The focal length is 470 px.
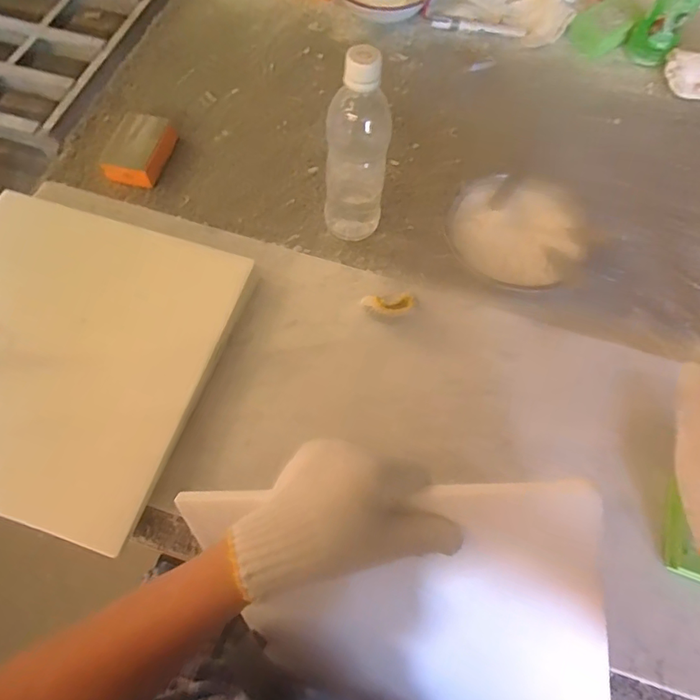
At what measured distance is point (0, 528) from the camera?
129.4 cm

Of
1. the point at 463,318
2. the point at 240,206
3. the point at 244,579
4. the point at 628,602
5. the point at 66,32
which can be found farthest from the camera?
the point at 66,32

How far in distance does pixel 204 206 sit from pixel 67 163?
0.186 m

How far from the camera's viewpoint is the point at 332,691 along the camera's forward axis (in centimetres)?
42.6

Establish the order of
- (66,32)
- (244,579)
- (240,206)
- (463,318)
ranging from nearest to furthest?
1. (244,579)
2. (463,318)
3. (240,206)
4. (66,32)

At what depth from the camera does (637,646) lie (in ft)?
1.284

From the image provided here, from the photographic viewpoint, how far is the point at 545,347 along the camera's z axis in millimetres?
487

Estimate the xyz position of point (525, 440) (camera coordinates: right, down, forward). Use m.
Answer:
(0.172, 0.088, 0.459)

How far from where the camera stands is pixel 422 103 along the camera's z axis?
2.142ft

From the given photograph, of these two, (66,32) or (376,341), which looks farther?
(66,32)

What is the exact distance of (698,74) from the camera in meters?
0.658

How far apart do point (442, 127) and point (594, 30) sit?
281 mm

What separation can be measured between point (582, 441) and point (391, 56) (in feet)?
1.928

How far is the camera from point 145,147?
57.8 cm

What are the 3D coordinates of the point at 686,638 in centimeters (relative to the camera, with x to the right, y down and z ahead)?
(27.5, 23.6, 38.4)

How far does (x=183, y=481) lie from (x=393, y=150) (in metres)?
0.475

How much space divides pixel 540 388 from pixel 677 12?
56.6 cm

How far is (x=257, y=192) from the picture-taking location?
0.585 meters

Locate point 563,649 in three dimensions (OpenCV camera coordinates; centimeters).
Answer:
(16.3, 22.9, 35.9)

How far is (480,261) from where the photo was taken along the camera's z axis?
0.516 metres

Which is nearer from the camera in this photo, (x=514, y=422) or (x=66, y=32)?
(x=514, y=422)

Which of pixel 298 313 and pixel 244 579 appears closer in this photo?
pixel 244 579

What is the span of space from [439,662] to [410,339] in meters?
0.296
